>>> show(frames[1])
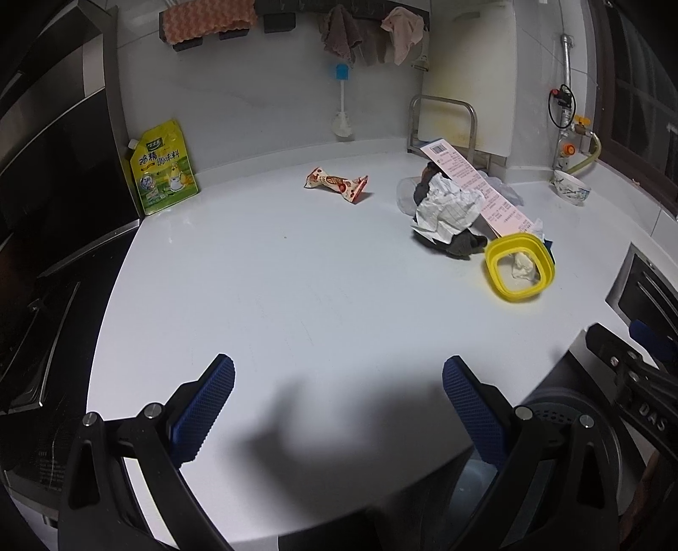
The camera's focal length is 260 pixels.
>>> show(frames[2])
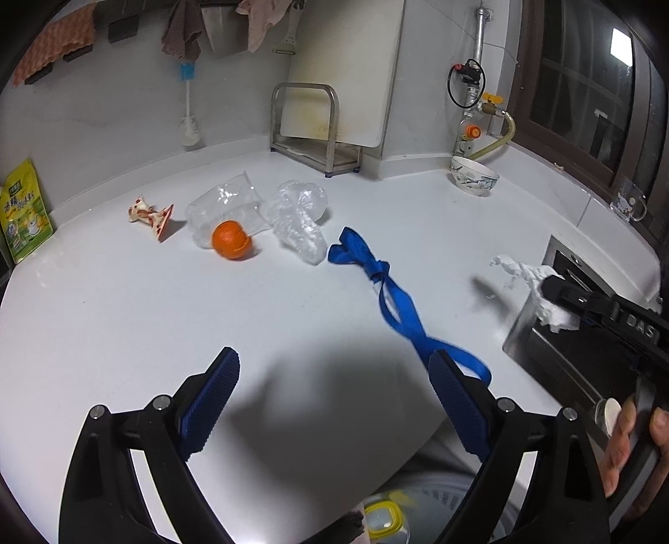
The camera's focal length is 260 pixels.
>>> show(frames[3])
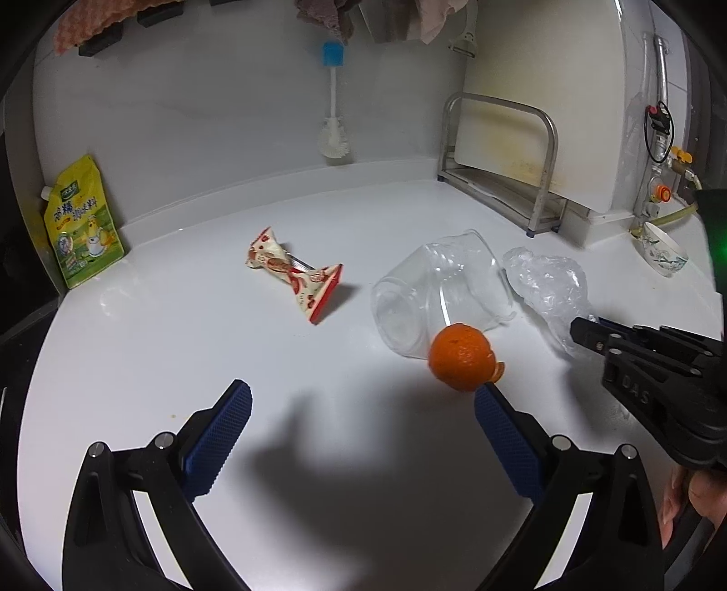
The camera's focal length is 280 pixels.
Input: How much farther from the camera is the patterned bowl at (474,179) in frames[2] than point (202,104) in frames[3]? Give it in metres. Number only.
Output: 0.198
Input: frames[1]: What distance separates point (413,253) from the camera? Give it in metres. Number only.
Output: 0.279
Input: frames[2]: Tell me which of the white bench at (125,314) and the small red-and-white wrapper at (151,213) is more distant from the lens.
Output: small red-and-white wrapper
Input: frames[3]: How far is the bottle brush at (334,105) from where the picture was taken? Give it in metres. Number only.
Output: 0.316
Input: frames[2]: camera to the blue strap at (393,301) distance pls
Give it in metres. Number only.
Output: 0.222
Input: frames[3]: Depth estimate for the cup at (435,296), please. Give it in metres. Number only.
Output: 0.177
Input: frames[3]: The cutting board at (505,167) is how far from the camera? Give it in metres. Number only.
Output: 0.321
